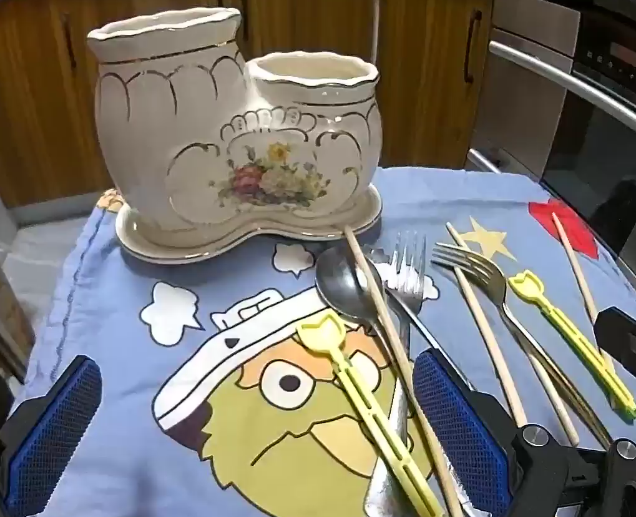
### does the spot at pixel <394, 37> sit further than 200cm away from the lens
no

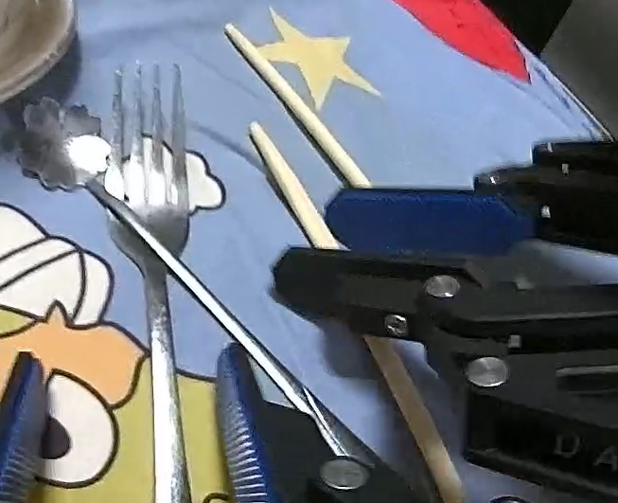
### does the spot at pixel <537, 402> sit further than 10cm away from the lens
no

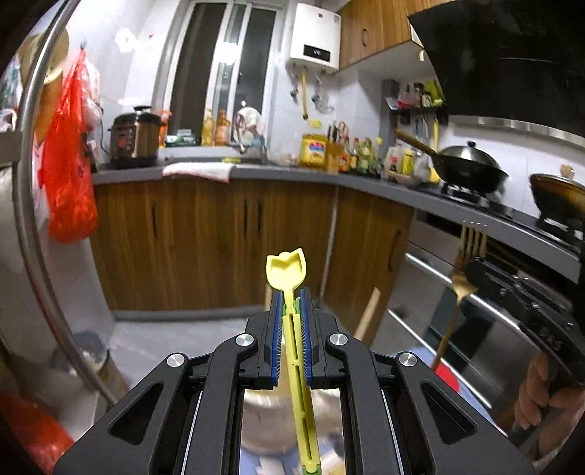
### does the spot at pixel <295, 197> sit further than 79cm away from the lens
yes

